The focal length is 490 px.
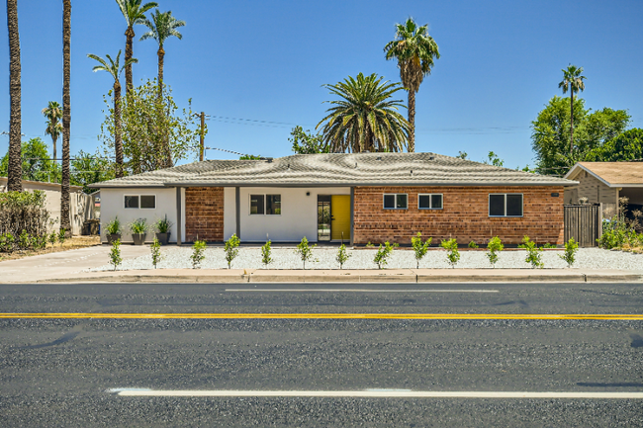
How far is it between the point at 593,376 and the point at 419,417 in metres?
2.19

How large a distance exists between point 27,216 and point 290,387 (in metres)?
18.8

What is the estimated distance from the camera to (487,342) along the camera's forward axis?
6320 mm

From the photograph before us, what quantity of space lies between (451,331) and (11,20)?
23.6m

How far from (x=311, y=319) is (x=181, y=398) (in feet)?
11.3

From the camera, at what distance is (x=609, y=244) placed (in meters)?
20.5

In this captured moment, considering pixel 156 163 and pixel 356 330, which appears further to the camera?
pixel 156 163

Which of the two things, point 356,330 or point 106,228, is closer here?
point 356,330

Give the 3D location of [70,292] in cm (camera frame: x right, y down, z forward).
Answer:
(-546, 170, 1070)

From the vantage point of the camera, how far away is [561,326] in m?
7.20

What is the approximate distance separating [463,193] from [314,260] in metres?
8.78

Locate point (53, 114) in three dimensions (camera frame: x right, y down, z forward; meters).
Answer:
(-41.41, -15.46, 76.06)

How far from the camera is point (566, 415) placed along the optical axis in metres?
4.09

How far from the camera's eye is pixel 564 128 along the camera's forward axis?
6362 centimetres

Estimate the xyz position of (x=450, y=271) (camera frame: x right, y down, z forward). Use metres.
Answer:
(3.52, 1.56, 13.39)

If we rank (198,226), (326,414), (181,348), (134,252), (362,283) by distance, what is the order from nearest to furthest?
(326,414) → (181,348) → (362,283) → (134,252) → (198,226)

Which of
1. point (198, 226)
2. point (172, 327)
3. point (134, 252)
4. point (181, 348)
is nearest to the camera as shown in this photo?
point (181, 348)

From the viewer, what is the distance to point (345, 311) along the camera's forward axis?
8.35 metres

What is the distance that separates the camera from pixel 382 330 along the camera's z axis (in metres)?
7.01

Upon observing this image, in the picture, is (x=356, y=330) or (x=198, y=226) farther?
(x=198, y=226)

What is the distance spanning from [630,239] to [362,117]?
20698 millimetres

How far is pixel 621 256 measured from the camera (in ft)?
57.3

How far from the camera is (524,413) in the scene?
13.5ft
